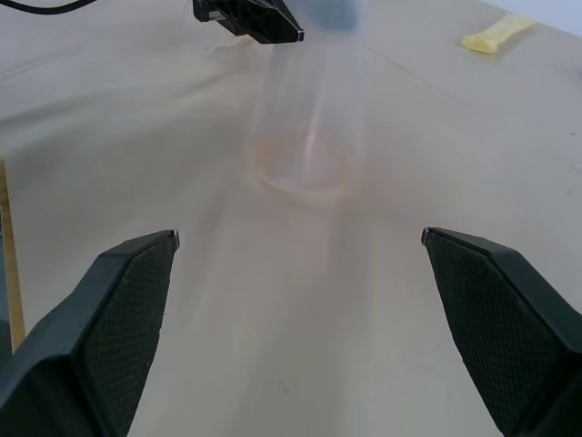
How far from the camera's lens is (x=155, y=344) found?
3.26 inches

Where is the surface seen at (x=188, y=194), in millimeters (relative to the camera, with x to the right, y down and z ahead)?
(-66, -16, 247)

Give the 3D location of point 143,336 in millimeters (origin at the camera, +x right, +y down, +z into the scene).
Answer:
(-30, 25, 75)

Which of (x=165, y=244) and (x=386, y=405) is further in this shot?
(x=386, y=405)

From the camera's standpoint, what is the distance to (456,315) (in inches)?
3.33

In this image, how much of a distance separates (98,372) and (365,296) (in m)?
0.159

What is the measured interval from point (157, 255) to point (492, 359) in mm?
77

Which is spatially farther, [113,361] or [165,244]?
[165,244]

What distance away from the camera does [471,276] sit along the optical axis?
0.079 metres

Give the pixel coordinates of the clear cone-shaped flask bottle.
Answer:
(306, 137)

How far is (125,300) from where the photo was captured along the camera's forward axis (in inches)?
2.70

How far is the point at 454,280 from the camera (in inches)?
3.40

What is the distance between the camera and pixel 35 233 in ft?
0.709

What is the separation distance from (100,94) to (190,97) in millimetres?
83

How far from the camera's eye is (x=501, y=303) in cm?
6.8

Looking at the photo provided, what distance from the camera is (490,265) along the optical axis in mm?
72

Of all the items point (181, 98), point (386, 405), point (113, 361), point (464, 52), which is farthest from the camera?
point (464, 52)

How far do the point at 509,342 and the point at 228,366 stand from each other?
0.422 ft
